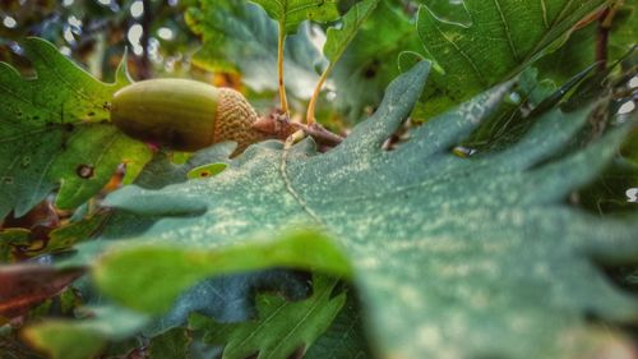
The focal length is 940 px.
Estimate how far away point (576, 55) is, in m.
0.203
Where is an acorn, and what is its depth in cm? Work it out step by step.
Pixel: (184, 114)
Edge pixels: (111, 105), (271, 136)
Span in the image = sqrt((271 - 111)^2 + (136 - 105)^2) = 163 px
Real span: about 3.2 cm
Depth = focal length * real span / span in the image = 940 * 3.2 / 163 = 18.5 cm
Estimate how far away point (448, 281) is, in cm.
10.2
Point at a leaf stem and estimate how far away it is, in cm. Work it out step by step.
Pixel: (281, 70)
Edge pixels: (280, 23), (283, 113)
Span in the image = sqrt((283 - 280)^2 + (113 - 23)^2) = 90 px
Real span: about 1.8 cm
Depth = focal length * real span / span in the image = 940 * 1.8 / 90 = 18.8 cm
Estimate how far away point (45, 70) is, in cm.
18.7
